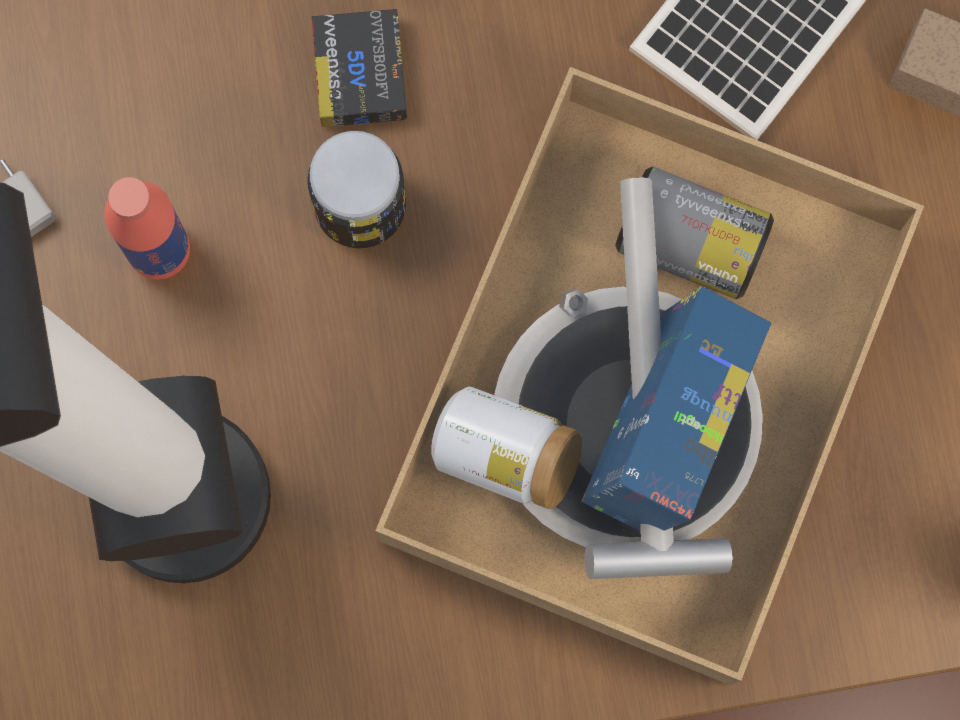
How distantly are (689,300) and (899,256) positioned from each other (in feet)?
0.59

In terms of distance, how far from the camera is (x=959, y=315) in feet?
6.15

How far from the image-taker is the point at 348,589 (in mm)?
1831

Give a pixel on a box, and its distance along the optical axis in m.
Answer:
(359, 68), 1.881 m

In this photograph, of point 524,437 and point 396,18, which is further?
point 396,18

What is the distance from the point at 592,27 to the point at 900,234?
1.007 ft

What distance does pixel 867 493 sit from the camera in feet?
6.06

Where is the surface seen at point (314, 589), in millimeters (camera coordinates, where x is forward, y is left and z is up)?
(1831, 131, -182)

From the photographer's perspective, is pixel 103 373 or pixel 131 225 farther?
pixel 131 225

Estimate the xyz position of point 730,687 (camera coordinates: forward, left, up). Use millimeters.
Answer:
(1818, -197, -258)

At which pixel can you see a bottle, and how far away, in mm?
(146, 228), 1747 mm

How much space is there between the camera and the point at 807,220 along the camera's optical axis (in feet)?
6.18

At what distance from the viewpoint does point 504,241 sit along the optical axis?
5.970ft

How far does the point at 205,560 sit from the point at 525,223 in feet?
1.24

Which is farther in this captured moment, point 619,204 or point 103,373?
point 619,204

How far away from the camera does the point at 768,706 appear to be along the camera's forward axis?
2.45 metres

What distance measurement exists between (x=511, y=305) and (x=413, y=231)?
0.10 m

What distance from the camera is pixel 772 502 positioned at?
1.84 m

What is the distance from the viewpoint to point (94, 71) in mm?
1909
